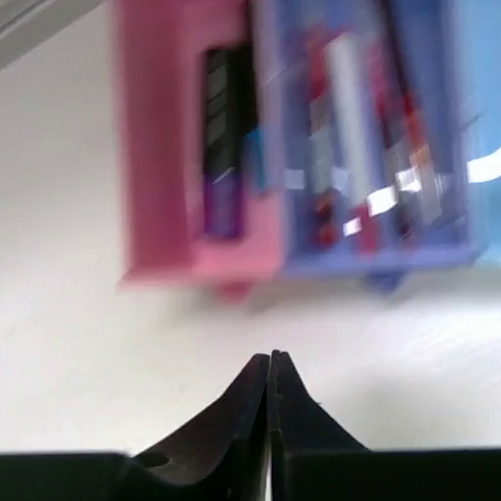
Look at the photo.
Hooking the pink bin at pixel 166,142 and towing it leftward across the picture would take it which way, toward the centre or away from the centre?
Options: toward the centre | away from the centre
away from the centre
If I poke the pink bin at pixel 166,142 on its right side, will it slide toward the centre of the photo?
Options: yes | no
no
